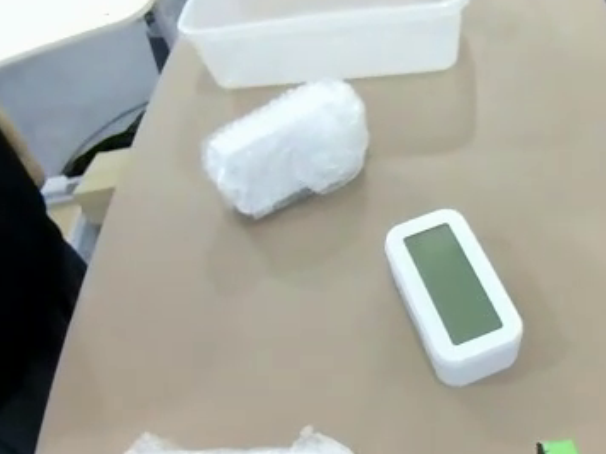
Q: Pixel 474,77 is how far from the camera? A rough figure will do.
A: Around 67 centimeters.
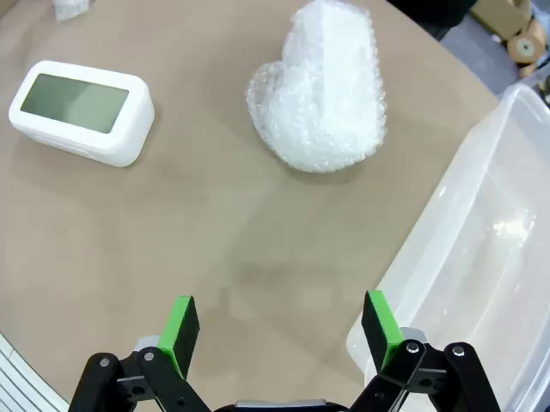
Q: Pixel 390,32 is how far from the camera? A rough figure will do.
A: Around 32 centimeters.
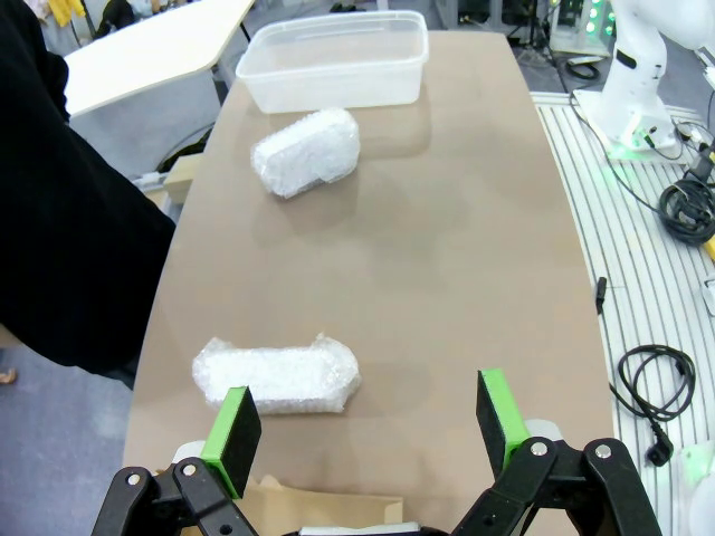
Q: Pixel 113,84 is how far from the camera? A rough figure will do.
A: Around 93 centimeters.
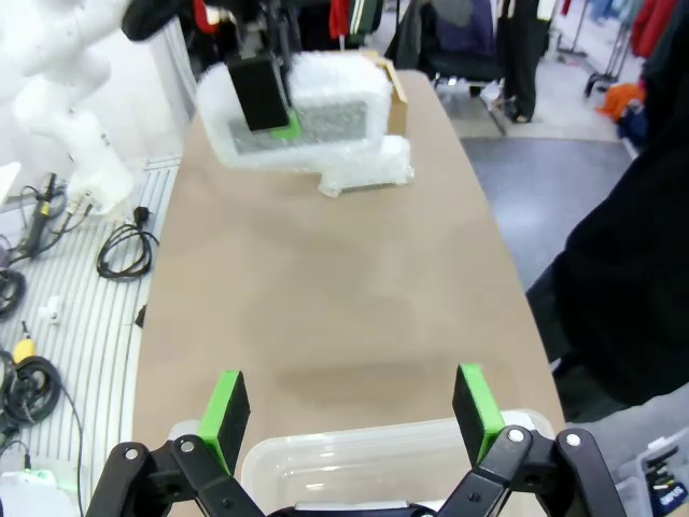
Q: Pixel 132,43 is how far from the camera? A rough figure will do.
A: Around 144 centimeters.
